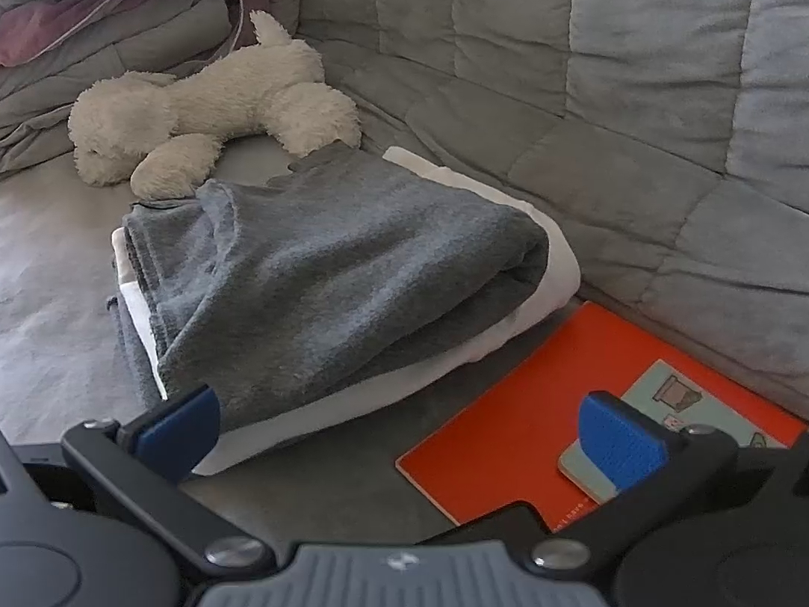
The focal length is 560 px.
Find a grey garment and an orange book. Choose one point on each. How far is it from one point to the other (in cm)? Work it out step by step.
Grey garment: at (312, 282), depth ~ 24.5 cm
Orange book: at (495, 454), depth ~ 25.6 cm
Gap in the image plane ~ 12.0 cm
Depth gap = 25.6 - 24.5 = 1.1 cm
Distance = sqrt(gap in the image plane**2 + depth gap**2) = sqrt(12.0**2 + 1.1**2) = 12.1 cm
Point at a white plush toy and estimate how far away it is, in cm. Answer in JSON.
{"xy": [146, 127], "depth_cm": 49.8}
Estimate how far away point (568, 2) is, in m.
0.38
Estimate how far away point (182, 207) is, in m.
0.32
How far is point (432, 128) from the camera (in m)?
0.47
